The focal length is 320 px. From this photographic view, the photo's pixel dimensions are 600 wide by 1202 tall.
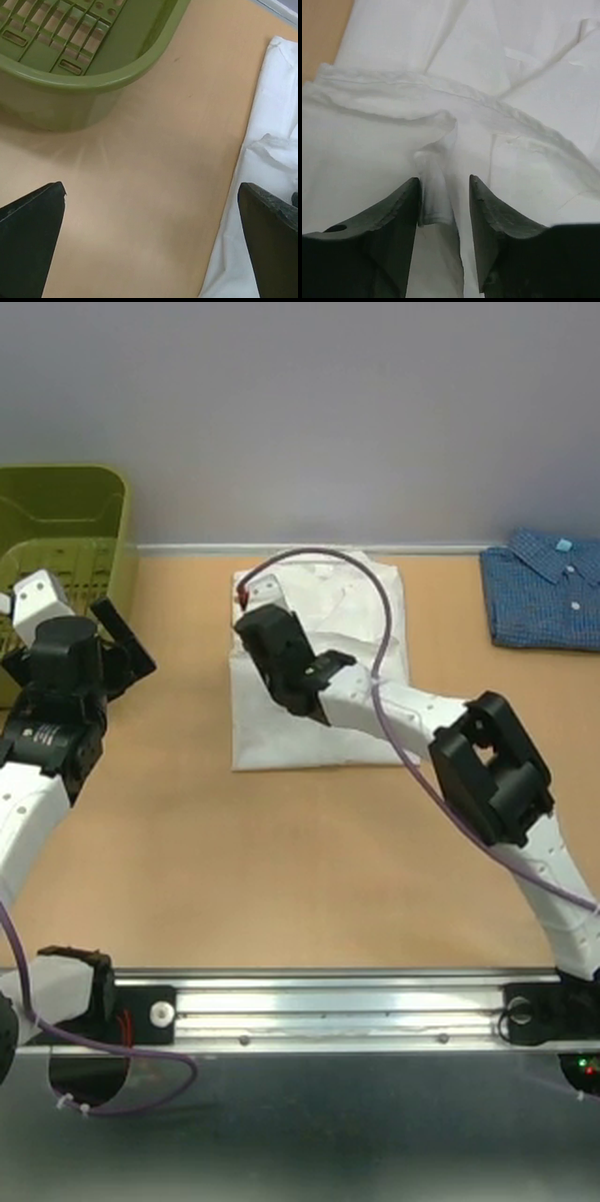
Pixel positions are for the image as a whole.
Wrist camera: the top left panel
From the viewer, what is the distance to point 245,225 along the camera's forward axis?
13.9 centimetres

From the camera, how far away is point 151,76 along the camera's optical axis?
1.321 ft

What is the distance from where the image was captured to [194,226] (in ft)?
1.21

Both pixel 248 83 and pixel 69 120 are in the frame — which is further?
pixel 248 83

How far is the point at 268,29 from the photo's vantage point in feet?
1.57

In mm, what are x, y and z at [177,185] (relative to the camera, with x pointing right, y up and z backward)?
(34, -43, -375)

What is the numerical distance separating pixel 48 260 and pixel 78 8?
328 mm

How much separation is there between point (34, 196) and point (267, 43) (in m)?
0.45

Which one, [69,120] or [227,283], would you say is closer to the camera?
[69,120]

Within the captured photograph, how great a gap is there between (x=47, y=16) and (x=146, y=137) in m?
0.18

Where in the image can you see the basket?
(62, 100)

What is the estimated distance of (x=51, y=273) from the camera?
31.7cm

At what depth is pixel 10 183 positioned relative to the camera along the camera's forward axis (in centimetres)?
32.8

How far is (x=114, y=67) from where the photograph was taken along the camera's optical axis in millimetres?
379

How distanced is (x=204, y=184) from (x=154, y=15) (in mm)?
225

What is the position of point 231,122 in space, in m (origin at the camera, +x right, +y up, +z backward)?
(0.109, 0.035, -0.417)

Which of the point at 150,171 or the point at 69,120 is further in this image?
the point at 150,171

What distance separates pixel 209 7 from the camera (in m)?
0.46
